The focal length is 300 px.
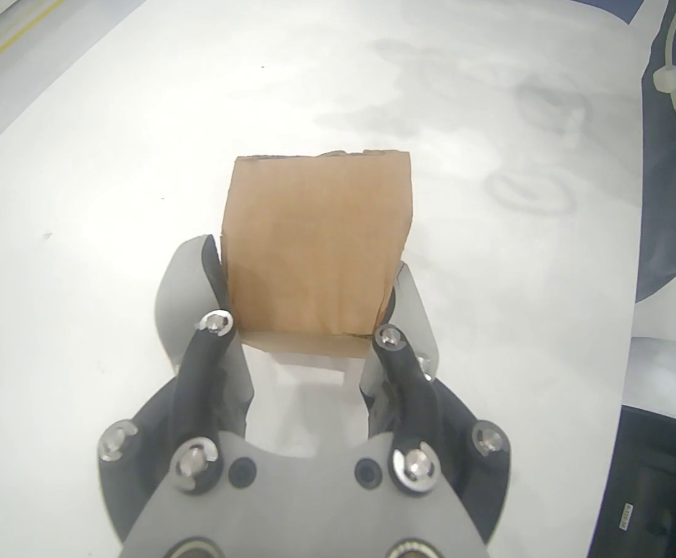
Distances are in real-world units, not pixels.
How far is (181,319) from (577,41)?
42.2cm

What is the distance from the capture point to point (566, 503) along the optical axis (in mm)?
154

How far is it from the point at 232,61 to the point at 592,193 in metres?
0.353

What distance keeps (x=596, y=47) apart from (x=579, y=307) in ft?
0.914

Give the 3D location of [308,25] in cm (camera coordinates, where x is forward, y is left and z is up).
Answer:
(30.9, 3.2, 28.3)

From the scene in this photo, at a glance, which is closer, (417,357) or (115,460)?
(115,460)

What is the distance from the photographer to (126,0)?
1579 millimetres

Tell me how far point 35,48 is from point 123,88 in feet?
7.964

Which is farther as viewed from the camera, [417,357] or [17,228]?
[17,228]

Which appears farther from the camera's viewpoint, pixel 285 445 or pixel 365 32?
pixel 365 32

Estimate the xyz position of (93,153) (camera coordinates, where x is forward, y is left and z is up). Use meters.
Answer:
(0.263, 0.245, 0.126)

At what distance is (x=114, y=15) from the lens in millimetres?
1522

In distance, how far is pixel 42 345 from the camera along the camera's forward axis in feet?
0.639

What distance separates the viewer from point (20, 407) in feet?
0.586

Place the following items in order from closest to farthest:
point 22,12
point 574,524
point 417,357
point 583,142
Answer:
1. point 417,357
2. point 574,524
3. point 583,142
4. point 22,12

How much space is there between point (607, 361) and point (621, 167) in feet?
0.497

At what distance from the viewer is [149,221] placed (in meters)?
0.230

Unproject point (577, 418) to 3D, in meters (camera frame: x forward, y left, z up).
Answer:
(0.168, -0.131, -0.076)

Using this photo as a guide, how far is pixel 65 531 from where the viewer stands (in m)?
0.152

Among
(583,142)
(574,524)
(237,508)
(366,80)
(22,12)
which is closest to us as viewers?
(237,508)

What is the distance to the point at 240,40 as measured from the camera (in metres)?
0.307

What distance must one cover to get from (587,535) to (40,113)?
59.0 cm

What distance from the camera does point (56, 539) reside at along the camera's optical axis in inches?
5.90
